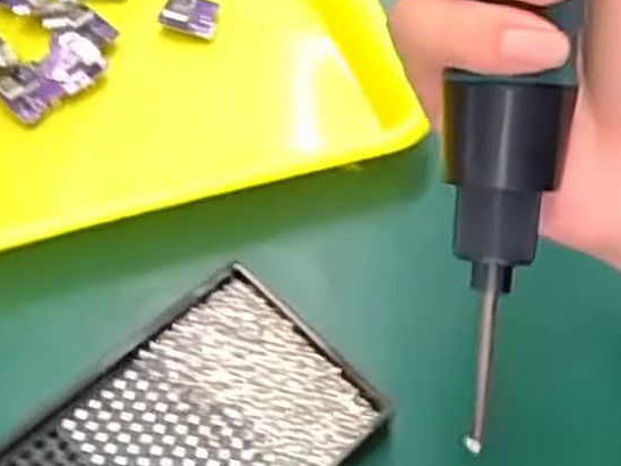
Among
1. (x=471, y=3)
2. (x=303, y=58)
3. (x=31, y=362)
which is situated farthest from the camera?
(x=303, y=58)

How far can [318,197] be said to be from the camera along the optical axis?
39.5 cm

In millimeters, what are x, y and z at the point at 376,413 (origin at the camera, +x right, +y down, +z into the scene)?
(24, 67, 340)

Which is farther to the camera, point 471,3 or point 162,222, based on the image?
point 162,222

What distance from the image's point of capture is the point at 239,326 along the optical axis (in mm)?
357

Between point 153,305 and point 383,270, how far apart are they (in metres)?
0.101

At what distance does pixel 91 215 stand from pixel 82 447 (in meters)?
0.095

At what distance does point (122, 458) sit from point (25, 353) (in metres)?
0.074

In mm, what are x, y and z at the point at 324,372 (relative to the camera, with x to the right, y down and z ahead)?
(5, 53, 347)

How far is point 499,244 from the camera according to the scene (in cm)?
22.9

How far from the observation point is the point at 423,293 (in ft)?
1.265

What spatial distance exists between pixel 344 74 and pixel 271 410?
0.189 metres

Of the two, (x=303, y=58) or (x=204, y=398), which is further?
(x=303, y=58)

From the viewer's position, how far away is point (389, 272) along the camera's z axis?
1.278 ft

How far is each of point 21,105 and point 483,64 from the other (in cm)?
27.7

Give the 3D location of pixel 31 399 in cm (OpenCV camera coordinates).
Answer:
(-11.7, 7.0, 37.1)

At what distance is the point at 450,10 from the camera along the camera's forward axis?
0.214 m

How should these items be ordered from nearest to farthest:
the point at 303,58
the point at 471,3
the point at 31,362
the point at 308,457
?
the point at 471,3
the point at 308,457
the point at 31,362
the point at 303,58

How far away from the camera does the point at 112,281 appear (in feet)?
1.261

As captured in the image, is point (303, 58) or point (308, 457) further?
point (303, 58)

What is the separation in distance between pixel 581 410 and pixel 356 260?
0.108 meters

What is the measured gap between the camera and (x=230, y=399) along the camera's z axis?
1.118 ft

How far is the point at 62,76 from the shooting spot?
1.421ft
